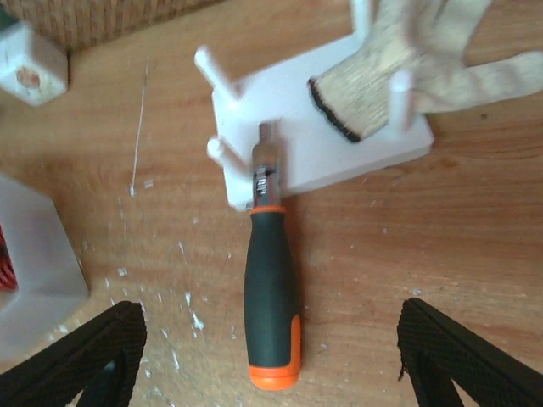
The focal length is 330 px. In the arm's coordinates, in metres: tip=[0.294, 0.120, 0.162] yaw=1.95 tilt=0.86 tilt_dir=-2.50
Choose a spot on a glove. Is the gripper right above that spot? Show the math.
Glove: at (348, 97)
Going straight down, the gripper lands at: (337, 319)
Error right in the picture: about 0.023 m
Error up in the picture: about 0.158 m
Picture right, in the arm's axes = (cos(yaw), sin(yaw)) = (cos(1.95), sin(1.95)) = (-0.370, 0.929)
Picture up, in the arm's axes = (-sin(yaw), cos(yaw)) = (-0.929, -0.370)
Move = error right * picture right + error up * picture up = 0.023 * (-0.370, 0.929) + 0.158 * (-0.929, -0.370) = (-0.155, -0.037) m
Goal = tip + move = (0.294, 0.120) + (-0.155, -0.037) = (0.139, 0.083) m
Distance to move = sqrt((-0.155)^2 + (-0.037)^2) = 0.159 m
Lined up (within 0.02 m)? 0.159 >= 0.02, so no
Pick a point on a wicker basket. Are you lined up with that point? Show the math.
Wicker basket: at (78, 25)
Going straight down, the gripper lands at: (337, 319)
Error right in the picture: about -0.269 m
Error up in the picture: about 0.321 m
Picture right, in the arm's axes = (cos(yaw), sin(yaw)) = (cos(1.95), sin(1.95)) = (-0.370, 0.929)
Picture up, in the arm's axes = (-sin(yaw), cos(yaw)) = (-0.929, -0.370)
Move = error right * picture right + error up * picture up = -0.269 * (-0.370, 0.929) + 0.321 * (-0.929, -0.370) = (-0.199, -0.369) m
Goal = tip + move = (0.294, 0.120) + (-0.199, -0.369) = (0.095, -0.249) m
Distance to move = sqrt((-0.199)^2 + (-0.369)^2) = 0.419 m
Lined up (within 0.02 m)? 0.419 >= 0.02, so no
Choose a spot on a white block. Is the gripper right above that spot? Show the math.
White block: at (32, 64)
Going straight down, the gripper lands at: (337, 319)
Error right in the picture: about -0.308 m
Error up in the picture: about 0.265 m
Picture right, in the arm's axes = (cos(yaw), sin(yaw)) = (cos(1.95), sin(1.95)) = (-0.370, 0.929)
Picture up, in the arm's axes = (-sin(yaw), cos(yaw)) = (-0.929, -0.370)
Move = error right * picture right + error up * picture up = -0.308 * (-0.370, 0.929) + 0.265 * (-0.929, -0.370) = (-0.132, -0.384) m
Goal = tip + move = (0.294, 0.120) + (-0.132, -0.384) = (0.162, -0.264) m
Distance to move = sqrt((-0.132)^2 + (-0.384)^2) = 0.406 m
Lined up (within 0.02 m)? 0.406 >= 0.02, so no
